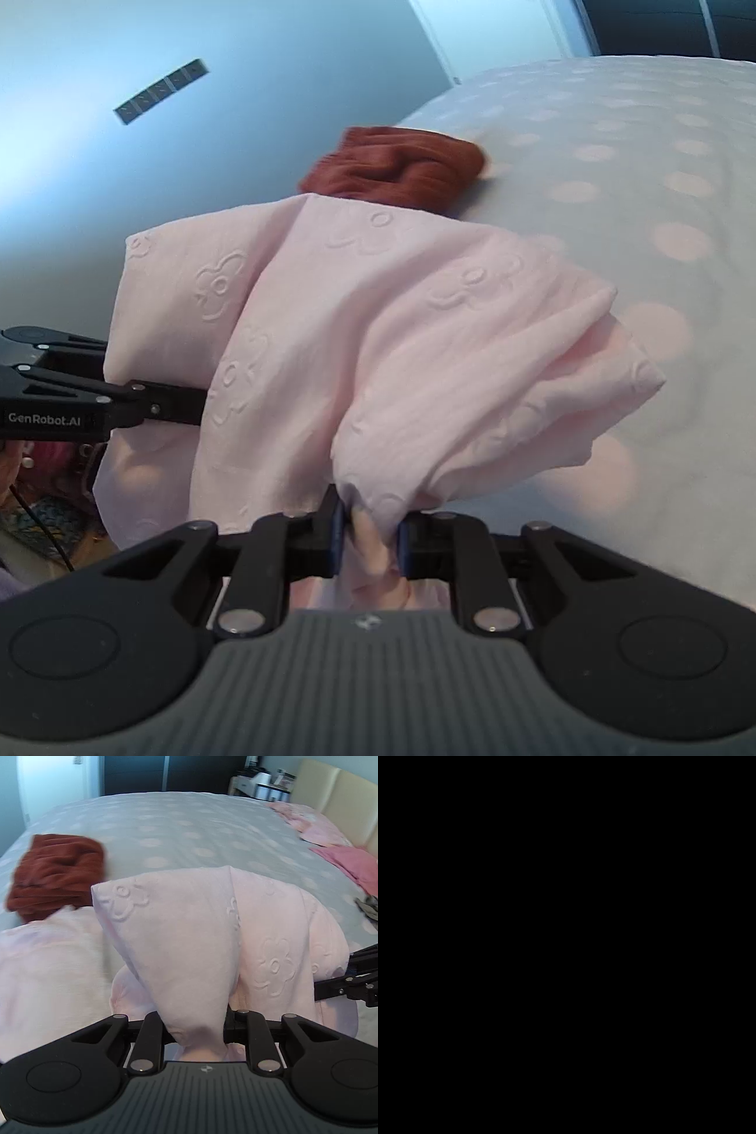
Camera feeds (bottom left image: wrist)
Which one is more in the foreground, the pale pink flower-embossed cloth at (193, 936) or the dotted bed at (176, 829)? The closer one is the pale pink flower-embossed cloth.
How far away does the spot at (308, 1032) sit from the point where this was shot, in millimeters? The depth is 75 millimeters.
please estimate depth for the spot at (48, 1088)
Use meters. The camera is 0.041 meters from the spot at (48, 1088).
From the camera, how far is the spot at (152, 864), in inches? 23.4 inches or so.
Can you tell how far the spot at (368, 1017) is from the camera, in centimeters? Around 34.0 centimeters.
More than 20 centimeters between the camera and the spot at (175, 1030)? No
